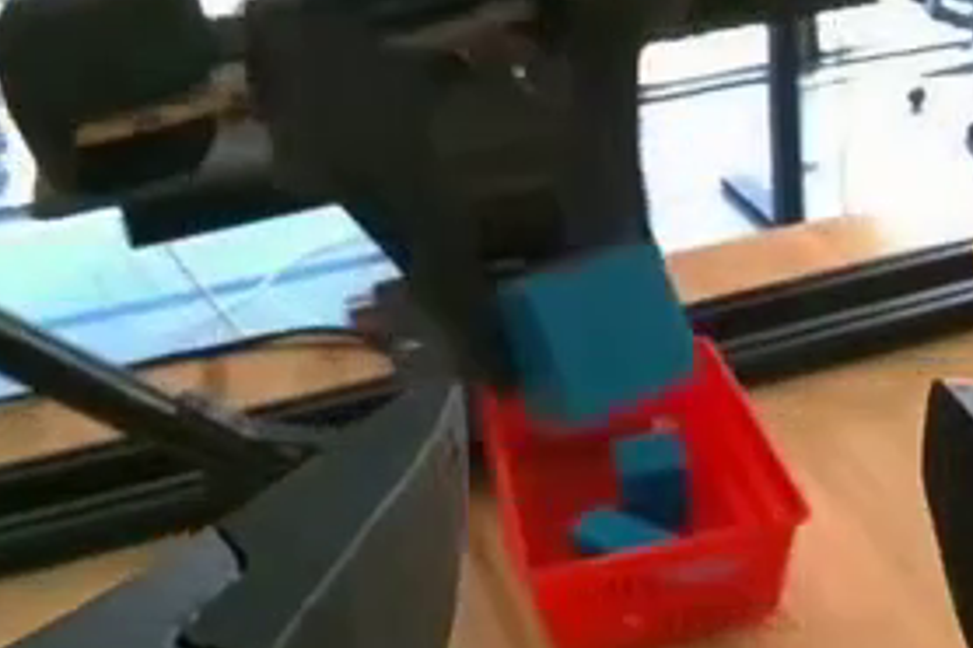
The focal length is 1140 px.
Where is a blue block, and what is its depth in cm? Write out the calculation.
Location: (593, 313)
Edge pixels: (573, 259), (620, 406)
Size in the image = √((620 - 573)² + (406 - 259)²) = 154 px
Physical size ≈ 3.5 cm
Distance = focal length · physical size / size in the image = 1140 · 3.5 / 154 = 25.9 cm
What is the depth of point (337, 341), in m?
0.71
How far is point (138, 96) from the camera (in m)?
0.23
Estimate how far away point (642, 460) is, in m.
0.51
